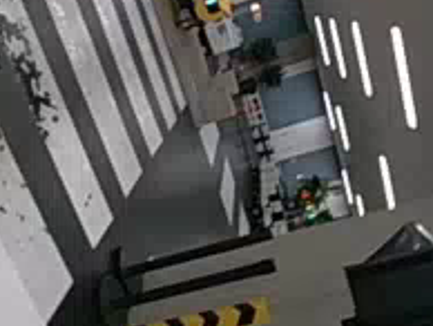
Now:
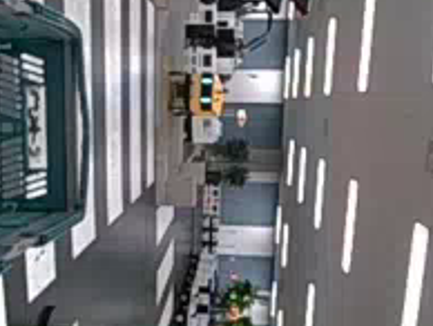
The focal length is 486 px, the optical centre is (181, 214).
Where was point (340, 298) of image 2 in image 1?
[415, 154]
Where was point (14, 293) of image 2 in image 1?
[73, 245]
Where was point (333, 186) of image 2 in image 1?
[374, 44]
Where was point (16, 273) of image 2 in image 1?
[69, 224]
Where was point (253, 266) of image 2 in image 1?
[316, 161]
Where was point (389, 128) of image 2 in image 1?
out of view
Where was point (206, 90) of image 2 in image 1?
out of view
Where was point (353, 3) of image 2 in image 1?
out of view
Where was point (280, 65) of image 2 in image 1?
out of view
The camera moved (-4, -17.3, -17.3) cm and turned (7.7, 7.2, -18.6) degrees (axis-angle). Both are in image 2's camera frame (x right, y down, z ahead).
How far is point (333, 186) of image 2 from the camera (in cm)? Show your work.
In image 1: (374, 44)
Lens distortion: small
Without the rotation = (374, 44) rotated by (-7.7, -7.2, 18.6) degrees = (333, 174)
Parallax in y = 174 − 186 = -12 px
Pixels from centre = 174 − 214 = -40 px
Depth = (focal length × move down − pixels from centre × move ahead) / parallax = (486 × (-17.3) − (-40) × (-17.3)) / (-12) = (-8407.8 − 692) / (-12) = -9099.8 / (-12) = 758.3 cm
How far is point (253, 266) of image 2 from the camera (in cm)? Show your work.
In image 1: (316, 161)
Lens distortion: small
Without the rotation = (316, 161) rotated by (-7.7, -7.2, 18.6) degrees = (252, 261)
Parallax in y = 261 − 266 = -5 px, too small to triangulate
Depth ≈ 1160.9 cm
